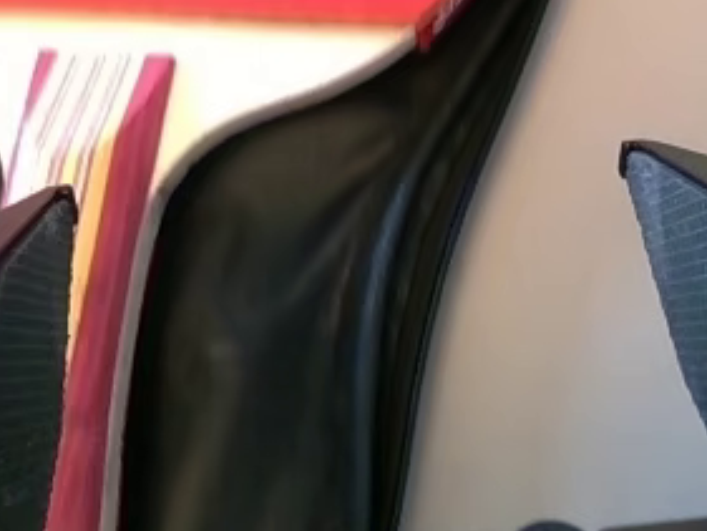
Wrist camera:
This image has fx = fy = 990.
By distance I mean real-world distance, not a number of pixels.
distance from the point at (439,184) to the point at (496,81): 22mm
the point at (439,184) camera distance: 179mm
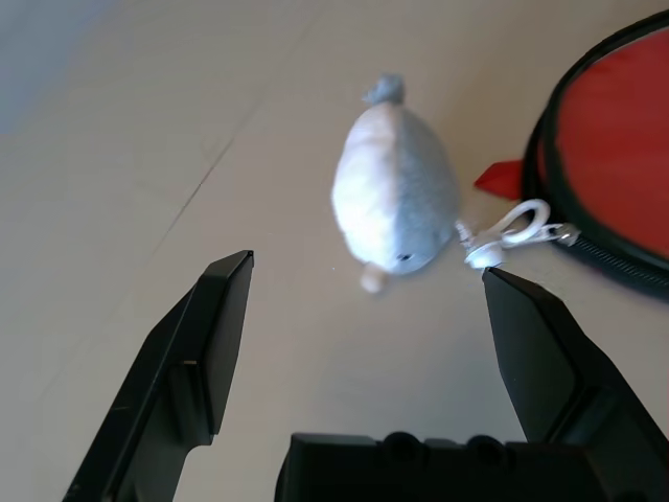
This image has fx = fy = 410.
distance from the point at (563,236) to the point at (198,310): 182mm
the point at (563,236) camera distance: 202mm
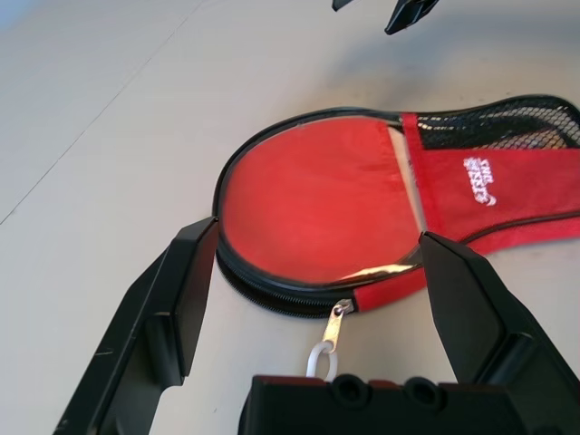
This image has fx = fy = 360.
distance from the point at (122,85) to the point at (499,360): 501mm
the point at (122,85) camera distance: 455mm
